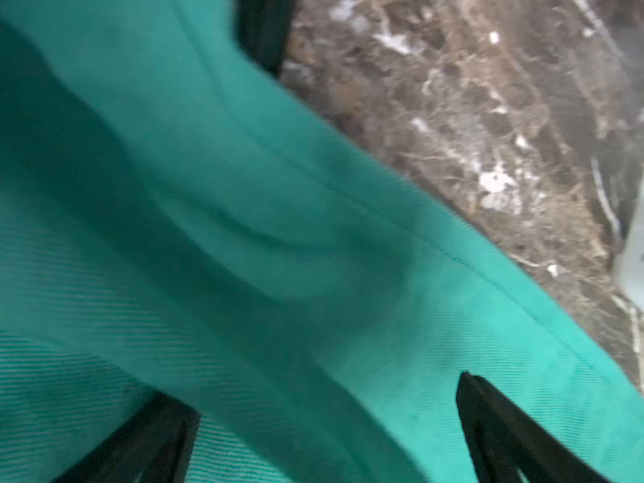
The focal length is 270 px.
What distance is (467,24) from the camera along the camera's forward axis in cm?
15.2

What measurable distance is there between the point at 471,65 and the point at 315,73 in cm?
9.6

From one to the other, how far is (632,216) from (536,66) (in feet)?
0.42

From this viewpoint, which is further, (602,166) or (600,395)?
(602,166)

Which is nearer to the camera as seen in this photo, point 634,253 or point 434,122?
point 434,122

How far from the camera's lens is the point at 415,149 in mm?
137

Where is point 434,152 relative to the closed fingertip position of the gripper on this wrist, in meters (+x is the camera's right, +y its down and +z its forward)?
(0.056, -0.093, 0.044)

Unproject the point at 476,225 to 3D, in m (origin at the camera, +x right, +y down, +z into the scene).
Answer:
(0.085, -0.009, 0.146)

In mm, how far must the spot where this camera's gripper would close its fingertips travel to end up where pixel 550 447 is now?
61

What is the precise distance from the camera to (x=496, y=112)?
0.15 meters

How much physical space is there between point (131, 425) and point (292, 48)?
139 mm

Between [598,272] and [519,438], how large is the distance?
0.18 metres

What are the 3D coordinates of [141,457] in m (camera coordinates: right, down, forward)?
(-0.047, 0.053, 0.073)

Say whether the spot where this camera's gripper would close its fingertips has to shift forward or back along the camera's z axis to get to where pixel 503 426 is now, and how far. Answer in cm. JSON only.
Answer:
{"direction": "back", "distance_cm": 2.4}

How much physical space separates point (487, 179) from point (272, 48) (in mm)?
129

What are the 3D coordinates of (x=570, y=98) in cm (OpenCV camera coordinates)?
(17.0, -9.1, 17.7)

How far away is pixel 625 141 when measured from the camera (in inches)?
7.66

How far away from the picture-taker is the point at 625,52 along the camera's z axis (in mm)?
202

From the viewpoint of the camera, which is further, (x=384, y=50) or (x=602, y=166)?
(x=602, y=166)

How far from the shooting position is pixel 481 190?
14.9cm

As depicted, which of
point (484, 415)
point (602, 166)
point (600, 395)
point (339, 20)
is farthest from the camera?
point (602, 166)

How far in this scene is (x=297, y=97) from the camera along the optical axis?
0.387ft

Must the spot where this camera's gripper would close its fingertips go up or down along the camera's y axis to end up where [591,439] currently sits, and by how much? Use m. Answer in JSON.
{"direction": "down", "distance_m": 0.054}

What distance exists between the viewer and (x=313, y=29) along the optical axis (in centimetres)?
12.2

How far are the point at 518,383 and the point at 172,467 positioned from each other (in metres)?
0.15

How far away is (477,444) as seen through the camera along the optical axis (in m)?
0.09

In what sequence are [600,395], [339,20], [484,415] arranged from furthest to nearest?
1. [600,395]
2. [339,20]
3. [484,415]
